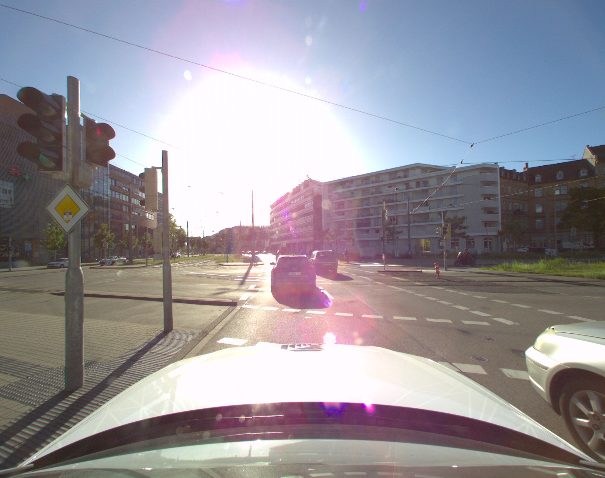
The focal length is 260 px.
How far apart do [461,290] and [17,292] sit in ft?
65.7

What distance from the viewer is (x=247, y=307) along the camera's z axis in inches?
278

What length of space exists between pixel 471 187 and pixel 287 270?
5991cm

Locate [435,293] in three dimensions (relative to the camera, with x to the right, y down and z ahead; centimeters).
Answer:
(474, 194, 917)

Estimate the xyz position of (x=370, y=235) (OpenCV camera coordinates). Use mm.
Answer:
(18127, -720, 68452)

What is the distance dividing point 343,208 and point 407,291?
64.5m

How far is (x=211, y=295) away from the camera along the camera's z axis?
9650 mm

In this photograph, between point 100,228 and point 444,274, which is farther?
point 100,228

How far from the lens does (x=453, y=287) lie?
10.7 metres

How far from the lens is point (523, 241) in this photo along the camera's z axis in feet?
192

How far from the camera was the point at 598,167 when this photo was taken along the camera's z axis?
55140 millimetres

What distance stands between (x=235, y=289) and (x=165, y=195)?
6.93 metres

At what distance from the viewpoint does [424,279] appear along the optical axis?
44.6ft

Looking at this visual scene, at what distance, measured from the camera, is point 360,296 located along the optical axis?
28.6 ft

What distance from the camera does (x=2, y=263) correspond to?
126 feet

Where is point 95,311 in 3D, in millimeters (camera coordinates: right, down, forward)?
(-5762, 2007, 6983)

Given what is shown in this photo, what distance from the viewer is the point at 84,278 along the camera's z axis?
18.8 meters

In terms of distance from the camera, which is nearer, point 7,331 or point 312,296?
point 7,331

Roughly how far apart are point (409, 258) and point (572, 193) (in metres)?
35.1

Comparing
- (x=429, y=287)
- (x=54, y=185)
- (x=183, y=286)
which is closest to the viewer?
(x=429, y=287)

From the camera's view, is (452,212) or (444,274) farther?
(452,212)

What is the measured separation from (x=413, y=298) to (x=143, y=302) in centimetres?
883

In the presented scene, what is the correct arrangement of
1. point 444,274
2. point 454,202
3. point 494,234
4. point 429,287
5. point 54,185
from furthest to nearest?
point 454,202, point 494,234, point 54,185, point 444,274, point 429,287
